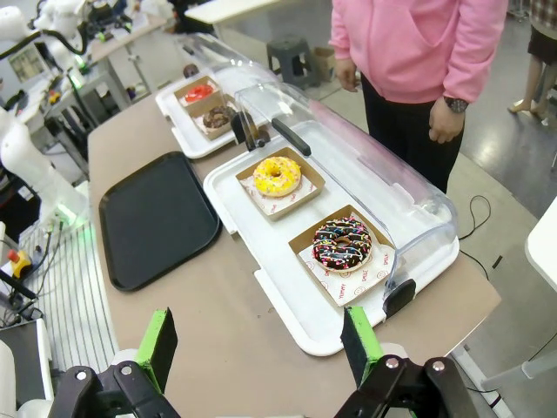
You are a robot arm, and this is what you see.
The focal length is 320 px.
1. i need the depth for the point at (x=269, y=198)
1. 24.1 inches
2. 41.4 inches
3. 14.1 inches
4. 8.2 inches
1
2. What's the range from the camera to the red glazed donut located at (x=198, y=91)?
1. 21.4 inches
2. 102.0 inches
3. 60.7 inches
4. 36.1 inches
4
3. Does the sprinkled donut located at (x=344, y=243) appear deeper in the image than the black tray located at (x=157, y=219)?
1. Yes
2. No
2
4. What's the camera depth reading for the point at (x=38, y=380)?
1. 21.3 inches
2. 10.7 inches
3. 42.5 inches
4. 84.8 inches
1
5. The point at (x=320, y=133) — depth?
1. 49.5 inches
2. 17.3 inches
3. 29.2 inches
2
6. how far is it the red glazed donut located at (x=198, y=91) to the point at (x=139, y=268)
1. 23.3 inches
2. 47.2 inches
3. 11.5 inches
1
7. which one closer to camera, the point at (x=139, y=268) or the point at (x=465, y=228)?
1. the point at (x=139, y=268)
2. the point at (x=465, y=228)
1
8. I'm wondering how far the sprinkled donut located at (x=344, y=243) is from the point at (x=269, y=198).
1. 7.3 inches
2. 14.3 inches
1
